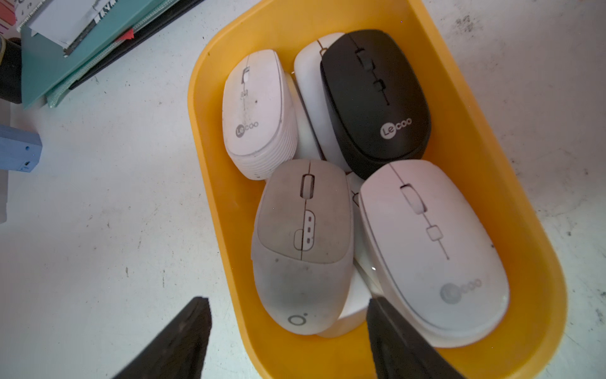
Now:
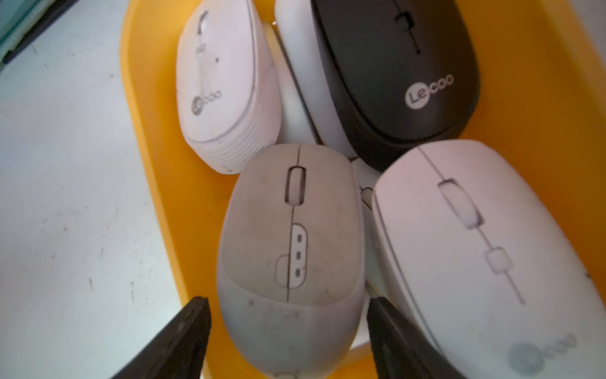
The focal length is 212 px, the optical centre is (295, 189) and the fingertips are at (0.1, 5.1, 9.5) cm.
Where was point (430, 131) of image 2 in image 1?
[397, 154]
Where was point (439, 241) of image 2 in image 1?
[402, 224]
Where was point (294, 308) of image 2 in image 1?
[305, 263]
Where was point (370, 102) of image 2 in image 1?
[358, 134]
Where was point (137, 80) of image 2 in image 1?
[199, 112]
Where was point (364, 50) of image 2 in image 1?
[354, 100]
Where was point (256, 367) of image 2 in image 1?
[275, 315]
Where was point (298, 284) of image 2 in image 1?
[308, 248]
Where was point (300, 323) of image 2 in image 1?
[309, 274]
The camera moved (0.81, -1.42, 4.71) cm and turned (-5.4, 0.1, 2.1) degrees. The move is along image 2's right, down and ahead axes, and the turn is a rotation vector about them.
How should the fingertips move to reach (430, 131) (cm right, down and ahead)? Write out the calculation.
Same point in image 1: (397, 154)
Lens distortion: small
Without the rotation = (397, 154) rotated by (5.4, -0.1, -2.1) degrees = (397, 129)
Shift in x = 397 − 430 = -33 px
Pixels from centre = 397 − 295 = 102 px
Depth = (focal length × move right − pixels from centre × move ahead) / shift = (212 × 0.81 − 102 × 4.71) / (-33) = (171.72 − 480.42) / (-33) = -308.7 / (-33) = 9.4 cm
Right of the camera ≈ 5.9 cm
Down from the camera ≈ -2.3 cm
Offset = (right, down, depth) − fingertips = (5.9, -2.3, 9.4) − (0.1, 5.1, 9.5) = (5.8, -7.4, -0.1) cm
Between the fingers? no
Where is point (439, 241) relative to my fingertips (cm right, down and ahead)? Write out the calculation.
Same point in image 1: (402, 224)
Lens distortion: small
Without the rotation = (402, 224) rotated by (5.4, -0.1, -2.1) degrees = (401, 200)
Shift in y = 200 − 241 = -41 px
Pixels from centre = 200 − 189 = 11 px
Depth = (focal length × move down − pixels from centre × move ahead) / shift = (212 × (-1.42) − 11 × 4.71) / (-41) = (-301.04 − 51.81) / (-41) = -352.85 / (-41) = 8.6 cm
Right of the camera = (x − centre x) × depth / focal length = (439 − 295) × 8.6 / 212 = 5.8 cm
Down from the camera = (y − centre y) × depth / focal length = (241 − 189) × 8.6 / 212 = 2.1 cm
Offset = (right, down, depth) − fingertips = (5.8, 2.1, 8.6) − (0.1, 5.1, 9.5) = (5.7, -3.0, -0.9) cm
Between the fingers? no
